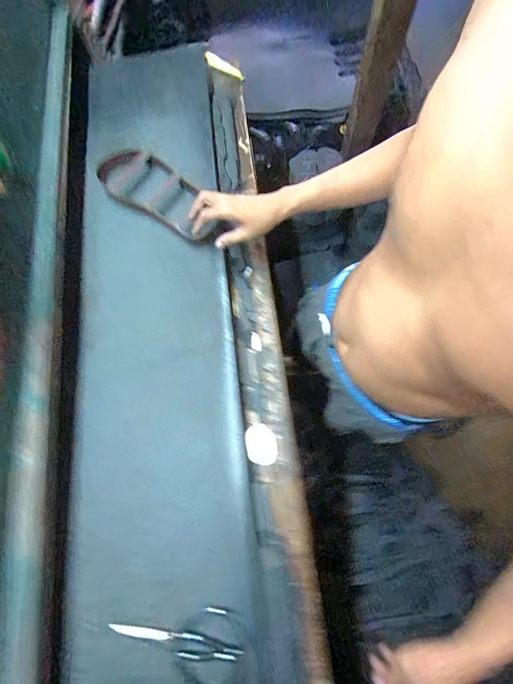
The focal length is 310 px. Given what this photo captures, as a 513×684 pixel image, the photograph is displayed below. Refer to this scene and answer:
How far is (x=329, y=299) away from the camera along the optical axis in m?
0.567

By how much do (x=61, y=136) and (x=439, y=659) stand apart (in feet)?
3.573

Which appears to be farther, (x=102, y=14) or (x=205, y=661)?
(x=102, y=14)

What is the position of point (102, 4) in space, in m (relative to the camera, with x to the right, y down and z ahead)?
(-0.562, -1.231, 1.115)

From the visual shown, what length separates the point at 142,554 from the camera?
47.4 cm

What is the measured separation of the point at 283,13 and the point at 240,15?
34.1 cm

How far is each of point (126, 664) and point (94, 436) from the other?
0.330 m

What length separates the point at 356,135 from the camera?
118.1 cm

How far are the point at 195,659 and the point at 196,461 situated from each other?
264 millimetres

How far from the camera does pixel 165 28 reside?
5.408 ft

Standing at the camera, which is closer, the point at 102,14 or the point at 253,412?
the point at 253,412

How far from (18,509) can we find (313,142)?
1.653 meters

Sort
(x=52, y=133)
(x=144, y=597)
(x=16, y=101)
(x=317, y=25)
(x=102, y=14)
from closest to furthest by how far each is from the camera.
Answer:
(x=144, y=597) < (x=16, y=101) < (x=52, y=133) < (x=102, y=14) < (x=317, y=25)

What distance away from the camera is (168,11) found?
154.6cm

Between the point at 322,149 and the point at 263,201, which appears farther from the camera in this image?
the point at 322,149

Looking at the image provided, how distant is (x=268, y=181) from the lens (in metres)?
1.459

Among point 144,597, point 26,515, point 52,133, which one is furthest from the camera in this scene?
point 52,133

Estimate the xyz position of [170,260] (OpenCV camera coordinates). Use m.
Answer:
(-0.176, -0.166, 0.623)

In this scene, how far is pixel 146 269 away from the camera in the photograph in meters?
0.622

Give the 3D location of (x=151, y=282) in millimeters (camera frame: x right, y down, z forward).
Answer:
(-212, -120, 617)

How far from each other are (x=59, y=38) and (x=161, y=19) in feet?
4.394

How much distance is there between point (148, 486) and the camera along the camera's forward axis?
509 mm

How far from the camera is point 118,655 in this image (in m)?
0.445
